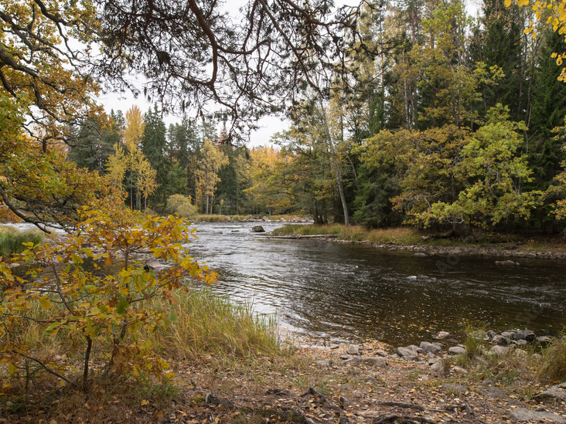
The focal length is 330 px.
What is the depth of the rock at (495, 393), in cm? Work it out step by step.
Endpoints: (483, 388), (505, 396)
Real size ≈ 24.9 cm
Apparent size = sqrt((505 - 483)^2 + (396 - 388)^2) = 23 px
Depth = focal length * real size / apparent size = 330 * 24.9 / 23 = 357.3 cm
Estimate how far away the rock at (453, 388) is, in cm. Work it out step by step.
Endpoints: (442, 386), (468, 389)
Real size ≈ 29.0 cm
Apparent size = sqrt((468 - 442)^2 + (389 - 386)^2) = 26 px
Depth = focal length * real size / apparent size = 330 * 29.0 / 26 = 368.1 cm
